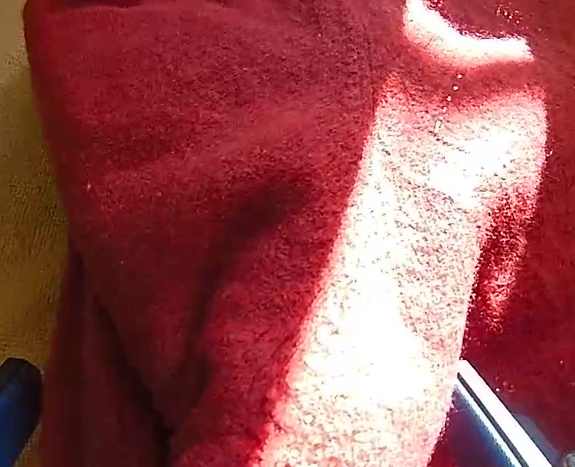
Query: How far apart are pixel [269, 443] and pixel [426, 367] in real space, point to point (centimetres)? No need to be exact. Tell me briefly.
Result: Between pixel [269, 443] and pixel [426, 367], the distance is 3 cm.
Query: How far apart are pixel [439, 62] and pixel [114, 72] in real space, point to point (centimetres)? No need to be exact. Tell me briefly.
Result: Between pixel [439, 62] and pixel [114, 72], the distance is 9 cm.
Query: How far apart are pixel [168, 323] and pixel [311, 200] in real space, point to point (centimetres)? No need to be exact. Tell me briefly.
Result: Between pixel [168, 323] and pixel [311, 200], the distance is 4 cm.
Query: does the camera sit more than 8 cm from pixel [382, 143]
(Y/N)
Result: Y
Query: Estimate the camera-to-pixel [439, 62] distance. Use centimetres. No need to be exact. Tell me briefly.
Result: From the viewpoint of this photo, pixel [439, 62] is 13 cm away.
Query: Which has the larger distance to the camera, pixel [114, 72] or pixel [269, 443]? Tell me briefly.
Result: Of pixel [114, 72] and pixel [269, 443], the camera is farther from pixel [114, 72].
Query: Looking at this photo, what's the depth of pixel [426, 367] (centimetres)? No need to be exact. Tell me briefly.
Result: In this image, the depth of pixel [426, 367] is roughly 8 cm.
